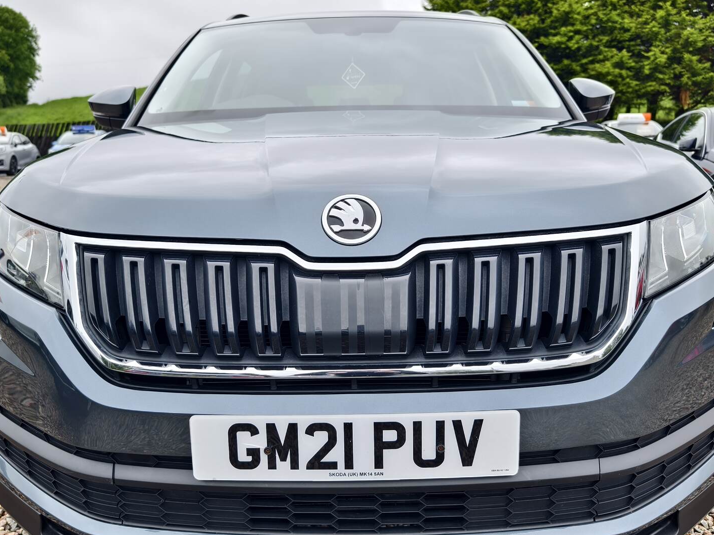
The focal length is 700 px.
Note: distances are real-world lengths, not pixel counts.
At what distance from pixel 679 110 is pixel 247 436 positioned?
134 ft

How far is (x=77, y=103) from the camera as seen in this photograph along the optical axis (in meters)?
77.6

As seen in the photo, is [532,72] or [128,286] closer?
[128,286]

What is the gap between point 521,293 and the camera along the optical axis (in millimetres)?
1299

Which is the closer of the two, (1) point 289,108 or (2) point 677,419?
(2) point 677,419

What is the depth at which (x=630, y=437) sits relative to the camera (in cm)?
134

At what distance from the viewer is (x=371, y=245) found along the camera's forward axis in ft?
4.21

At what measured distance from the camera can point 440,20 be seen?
2842 millimetres

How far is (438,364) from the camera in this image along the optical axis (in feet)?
4.22

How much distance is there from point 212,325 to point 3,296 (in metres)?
0.50

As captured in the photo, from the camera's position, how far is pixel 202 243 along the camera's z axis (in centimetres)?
130

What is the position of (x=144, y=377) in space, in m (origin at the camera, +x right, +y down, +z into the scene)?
(-0.41, 0.21, 1.33)

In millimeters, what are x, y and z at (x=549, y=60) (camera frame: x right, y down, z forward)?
(10714, -11549, 38977)

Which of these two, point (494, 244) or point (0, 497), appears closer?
point (494, 244)

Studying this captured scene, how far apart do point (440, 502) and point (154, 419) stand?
0.56 metres

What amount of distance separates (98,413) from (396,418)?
57 centimetres

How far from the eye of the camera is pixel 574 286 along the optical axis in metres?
1.32

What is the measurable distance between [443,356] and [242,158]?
65 cm

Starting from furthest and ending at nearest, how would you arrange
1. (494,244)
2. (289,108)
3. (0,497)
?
(289,108), (0,497), (494,244)

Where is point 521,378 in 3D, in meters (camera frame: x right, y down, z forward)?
(0.31, 0.21, 1.31)

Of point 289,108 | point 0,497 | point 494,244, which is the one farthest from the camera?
point 289,108

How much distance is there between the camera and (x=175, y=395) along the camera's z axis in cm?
130

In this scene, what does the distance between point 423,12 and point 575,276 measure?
191 cm
